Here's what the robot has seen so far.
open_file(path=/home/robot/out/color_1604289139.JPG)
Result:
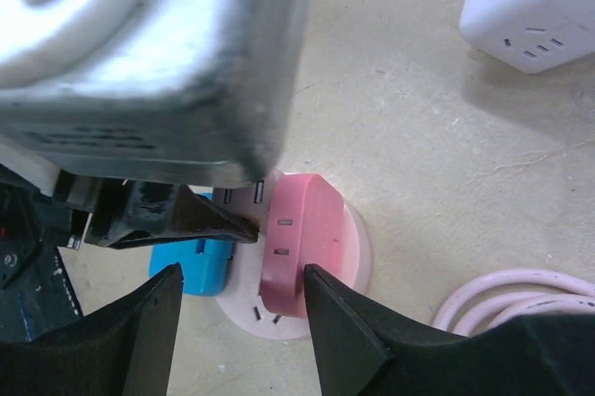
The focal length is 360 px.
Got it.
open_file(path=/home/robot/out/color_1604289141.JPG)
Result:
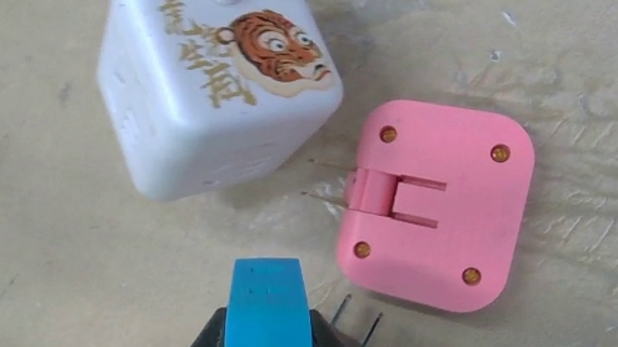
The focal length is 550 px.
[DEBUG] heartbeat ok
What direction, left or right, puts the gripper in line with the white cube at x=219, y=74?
left
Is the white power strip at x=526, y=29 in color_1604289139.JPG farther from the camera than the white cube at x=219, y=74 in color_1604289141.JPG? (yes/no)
yes
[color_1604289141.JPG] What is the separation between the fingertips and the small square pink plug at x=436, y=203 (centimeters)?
6.6cm
